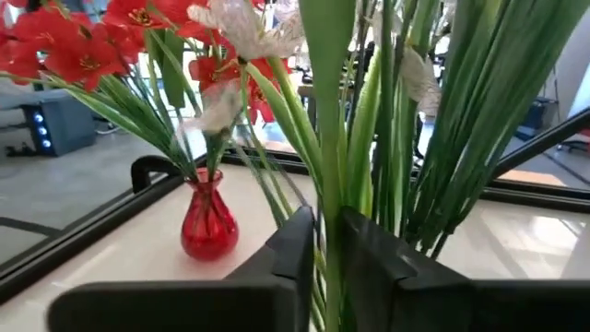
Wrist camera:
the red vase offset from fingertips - 11 centimeters to the left, then 13 centimeters down, then 21 centimeters forward
